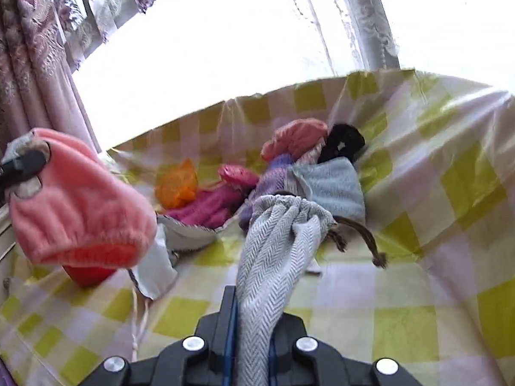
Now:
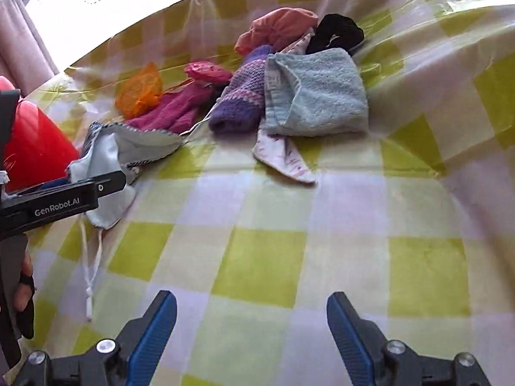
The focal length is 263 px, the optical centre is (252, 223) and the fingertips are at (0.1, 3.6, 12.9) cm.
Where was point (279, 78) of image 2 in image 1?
[296, 187]
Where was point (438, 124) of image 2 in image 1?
[416, 218]
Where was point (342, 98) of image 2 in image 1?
[344, 202]
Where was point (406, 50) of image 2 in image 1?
[394, 155]
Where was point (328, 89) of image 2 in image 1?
[333, 196]
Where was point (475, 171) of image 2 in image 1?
[444, 251]
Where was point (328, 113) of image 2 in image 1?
[333, 216]
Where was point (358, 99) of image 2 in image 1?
[357, 202]
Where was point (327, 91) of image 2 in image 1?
[333, 197]
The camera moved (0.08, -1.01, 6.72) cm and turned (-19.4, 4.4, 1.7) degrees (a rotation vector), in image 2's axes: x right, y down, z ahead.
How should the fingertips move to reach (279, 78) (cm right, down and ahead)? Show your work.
Same point in image 1: (296, 187)
Lens distortion: too large to triangulate
Depth by eye ≈ 24.1 cm
Right of the camera ≈ 2.8 cm
Down from the camera ≈ -15.0 cm
Offset = (right, down, depth) - fingertips = (2.8, -15.0, 24.1) - (0.1, 3.6, 12.9) = (2.7, -18.6, 11.2) cm
Is that point where the fingertips would close? no
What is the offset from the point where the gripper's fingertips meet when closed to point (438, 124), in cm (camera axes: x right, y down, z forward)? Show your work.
Same point in image 1: (416, 218)
Lens distortion: too large to triangulate
Depth by eye ≈ 16.0 cm
Right of the camera ≈ 14.8 cm
Down from the camera ≈ -7.9 cm
Offset = (right, down, depth) - fingertips = (14.8, -7.9, 16.0) - (0.1, 3.6, 12.9) = (14.7, -11.5, 3.1) cm
Is that point where the fingertips would close? no
